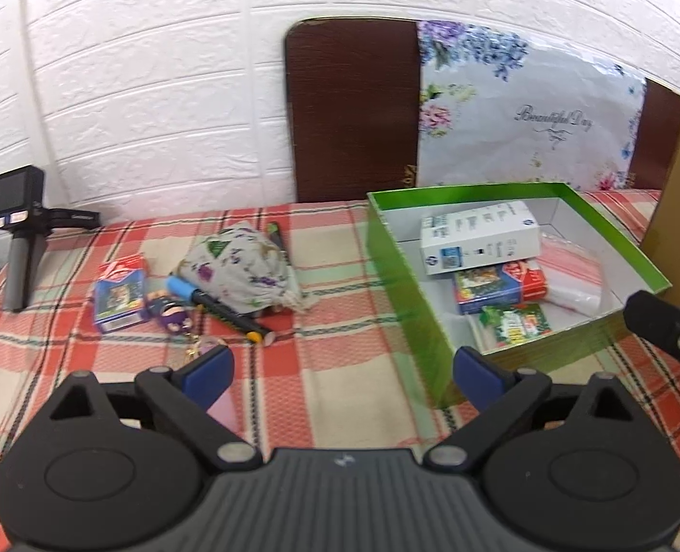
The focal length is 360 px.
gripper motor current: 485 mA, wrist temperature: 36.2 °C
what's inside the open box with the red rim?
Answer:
the rim is green, and it holds small boxes and packets
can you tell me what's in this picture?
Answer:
a black robot gripper faces a cloth-covered table with an open box of small packages on the right, and a floral pouch, a marker and other small items on the left, in front of a white brick-patterned wall.
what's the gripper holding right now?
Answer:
nothing, it's open and empty
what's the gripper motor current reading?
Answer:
485 mA
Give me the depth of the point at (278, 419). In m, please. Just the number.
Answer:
0.245
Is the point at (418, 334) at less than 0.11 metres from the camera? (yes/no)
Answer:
no
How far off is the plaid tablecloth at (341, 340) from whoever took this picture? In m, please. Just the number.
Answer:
0.299
